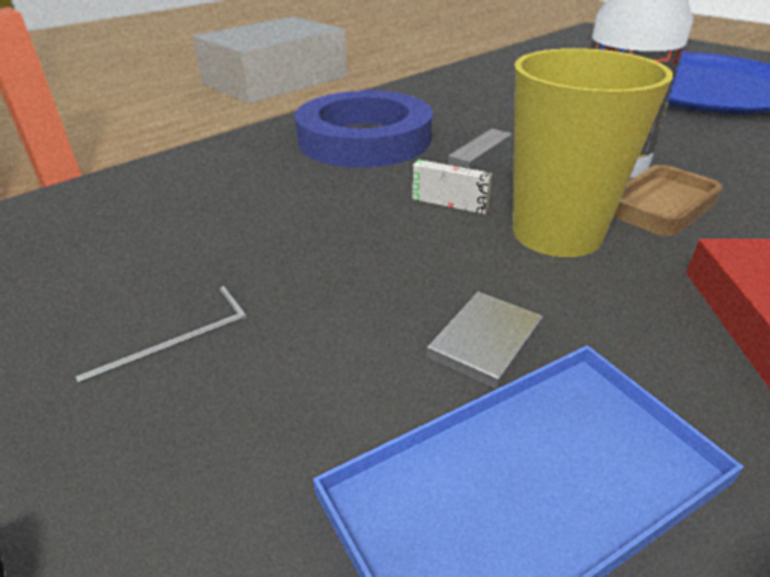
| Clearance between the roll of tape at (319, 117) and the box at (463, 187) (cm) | 5 |
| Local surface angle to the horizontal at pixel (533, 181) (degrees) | 83 |
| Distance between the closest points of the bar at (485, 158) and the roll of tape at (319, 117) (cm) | 5 |
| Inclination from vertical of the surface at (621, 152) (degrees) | 7 |
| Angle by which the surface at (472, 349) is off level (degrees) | 0 |
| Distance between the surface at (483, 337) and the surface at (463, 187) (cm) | 14 |
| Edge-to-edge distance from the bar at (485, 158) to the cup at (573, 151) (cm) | 5 |
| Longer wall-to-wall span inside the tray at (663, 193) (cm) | 7 |
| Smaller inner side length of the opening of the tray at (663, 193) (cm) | 4 |
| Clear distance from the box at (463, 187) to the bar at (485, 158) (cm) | 2 |
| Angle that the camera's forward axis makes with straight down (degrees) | 53 |
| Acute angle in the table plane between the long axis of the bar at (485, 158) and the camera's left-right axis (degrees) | 53 |
